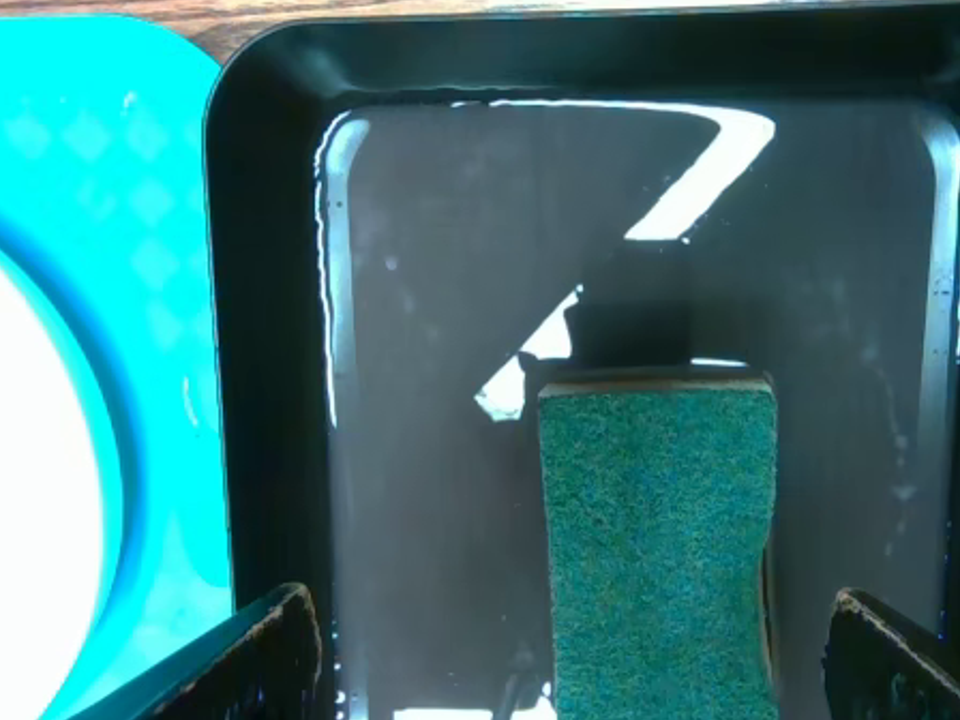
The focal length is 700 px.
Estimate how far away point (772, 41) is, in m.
0.15
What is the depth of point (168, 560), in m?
0.21
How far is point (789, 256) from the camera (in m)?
0.18
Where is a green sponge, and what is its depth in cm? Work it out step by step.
Position in the image: (656, 446)
Opposite edges: (552, 568), (760, 566)
Span in pixels = √((760 − 552)² + (568 − 566)²) = 208 px
Actual span ≈ 4.8 cm
Distance from the camera = focal length × actual span ÷ span in pixels = 700 × 4.8 ÷ 208 = 16.2 cm
